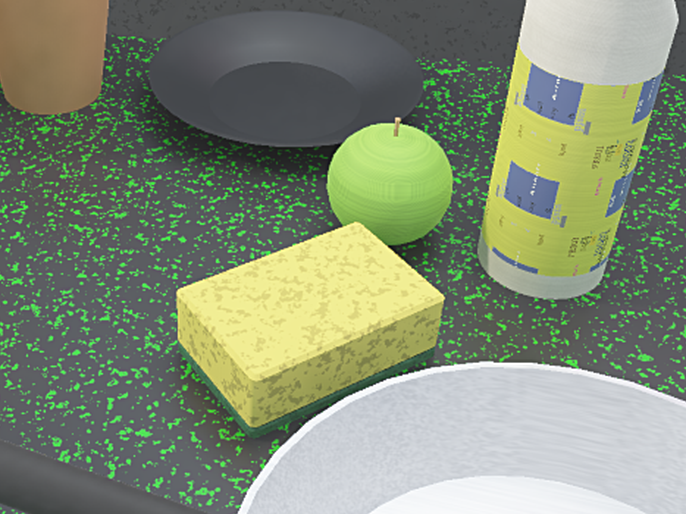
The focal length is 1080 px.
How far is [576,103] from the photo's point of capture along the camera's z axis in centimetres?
49.9

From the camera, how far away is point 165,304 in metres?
0.542

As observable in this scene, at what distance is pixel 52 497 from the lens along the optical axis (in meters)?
0.378

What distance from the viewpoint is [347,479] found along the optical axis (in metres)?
0.439

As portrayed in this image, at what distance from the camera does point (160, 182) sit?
0.625 metres

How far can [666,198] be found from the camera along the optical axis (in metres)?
0.649
